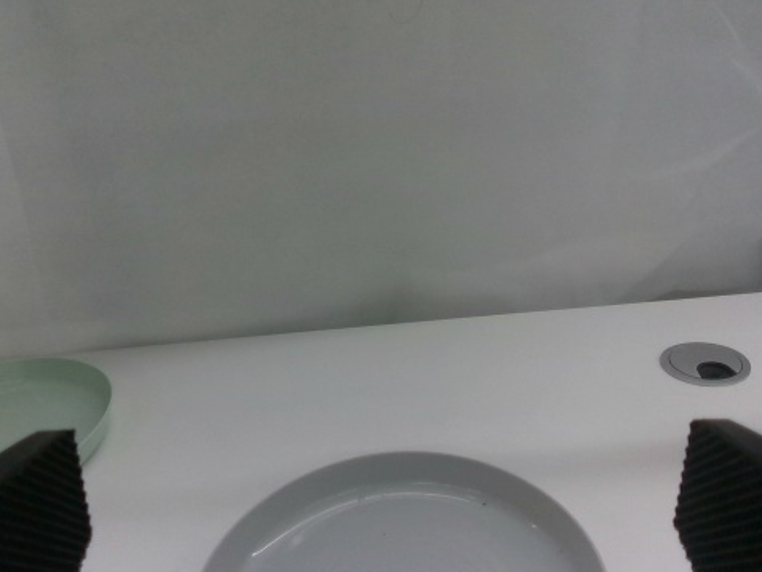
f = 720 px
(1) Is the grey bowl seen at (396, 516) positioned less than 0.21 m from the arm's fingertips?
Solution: No
